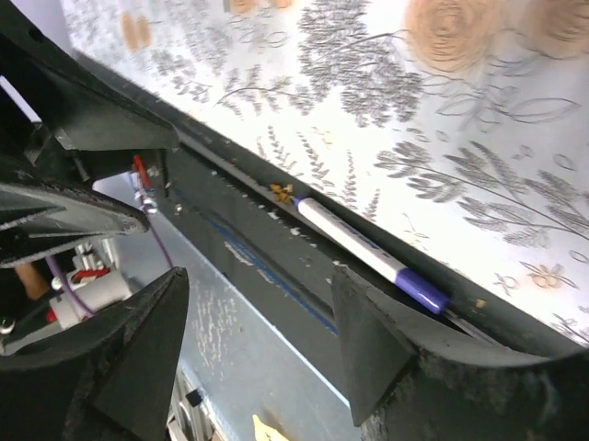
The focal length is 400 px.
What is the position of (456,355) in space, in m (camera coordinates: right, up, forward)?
(0.026, -0.022, 0.067)

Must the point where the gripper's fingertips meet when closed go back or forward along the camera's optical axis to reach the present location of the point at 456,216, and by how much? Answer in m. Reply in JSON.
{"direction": "forward", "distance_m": 0.042}

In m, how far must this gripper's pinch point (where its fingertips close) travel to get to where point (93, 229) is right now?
0.083

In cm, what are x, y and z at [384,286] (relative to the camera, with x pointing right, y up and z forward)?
(5.5, -4.1, 25.1)

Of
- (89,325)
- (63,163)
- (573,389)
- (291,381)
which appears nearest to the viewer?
(573,389)

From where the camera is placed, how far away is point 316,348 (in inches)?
12.77

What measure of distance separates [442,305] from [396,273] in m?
0.031

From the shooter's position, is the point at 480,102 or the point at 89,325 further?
the point at 480,102

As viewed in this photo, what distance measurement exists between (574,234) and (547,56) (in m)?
0.065

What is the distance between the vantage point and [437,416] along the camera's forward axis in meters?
0.063

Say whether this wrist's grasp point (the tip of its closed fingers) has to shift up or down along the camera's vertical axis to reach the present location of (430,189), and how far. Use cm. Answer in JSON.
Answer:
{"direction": "up", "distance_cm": 3.5}

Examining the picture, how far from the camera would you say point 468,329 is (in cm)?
22.6

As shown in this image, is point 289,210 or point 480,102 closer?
point 480,102

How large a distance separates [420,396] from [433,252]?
0.483 feet

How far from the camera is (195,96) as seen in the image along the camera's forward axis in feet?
1.123

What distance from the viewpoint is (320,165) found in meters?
0.250

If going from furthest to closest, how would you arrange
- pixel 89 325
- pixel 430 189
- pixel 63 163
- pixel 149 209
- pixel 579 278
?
pixel 149 209 > pixel 63 163 > pixel 430 189 > pixel 579 278 > pixel 89 325

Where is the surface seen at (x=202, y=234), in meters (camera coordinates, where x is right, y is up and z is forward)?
(-0.101, -0.016, 0.428)

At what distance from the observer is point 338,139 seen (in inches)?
9.08

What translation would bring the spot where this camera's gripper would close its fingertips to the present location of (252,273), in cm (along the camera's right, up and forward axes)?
(-2.6, -2.9, 21.8)

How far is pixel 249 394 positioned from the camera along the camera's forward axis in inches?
19.62

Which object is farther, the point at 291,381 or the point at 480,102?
the point at 291,381

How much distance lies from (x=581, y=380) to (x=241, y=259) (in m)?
0.339

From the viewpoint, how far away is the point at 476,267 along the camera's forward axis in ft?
0.630

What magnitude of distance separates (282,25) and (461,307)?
0.625 feet

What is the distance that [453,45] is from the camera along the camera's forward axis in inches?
6.49
